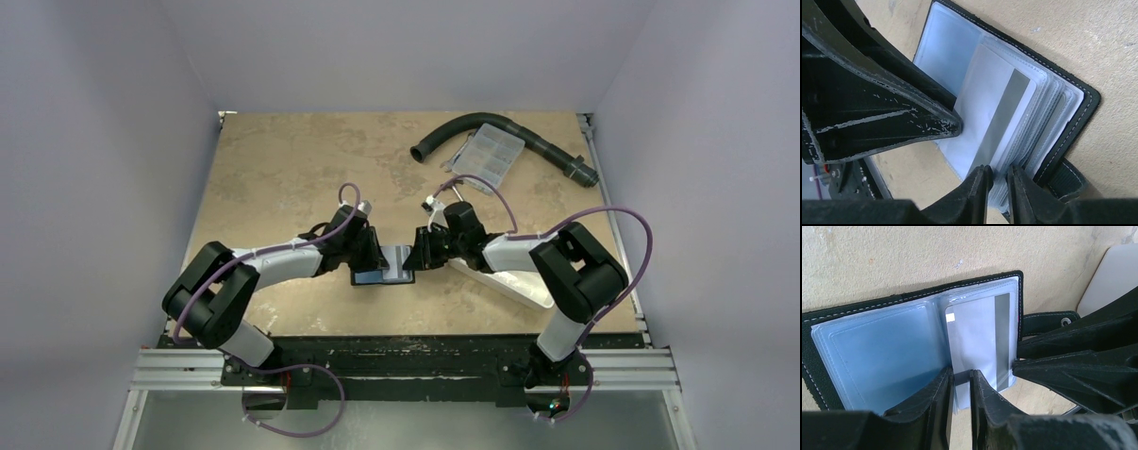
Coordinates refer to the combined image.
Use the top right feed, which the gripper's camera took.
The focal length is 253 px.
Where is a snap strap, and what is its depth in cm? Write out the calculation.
Position in the image: (1064, 181)
Edge pixels: (1055, 173), (1079, 194)
Span in pixels = √((1079 − 1055)² + (194 − 173)²) = 32 px
Real span ≈ 1.7 cm
Depth = focal length × real span / span in pixels = 253 × 1.7 / 32 = 13.4 cm
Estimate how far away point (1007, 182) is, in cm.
14.2
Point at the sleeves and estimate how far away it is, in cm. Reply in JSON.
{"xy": [1053, 117], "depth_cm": 13.7}
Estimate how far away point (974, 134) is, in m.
0.162
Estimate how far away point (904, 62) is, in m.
0.154
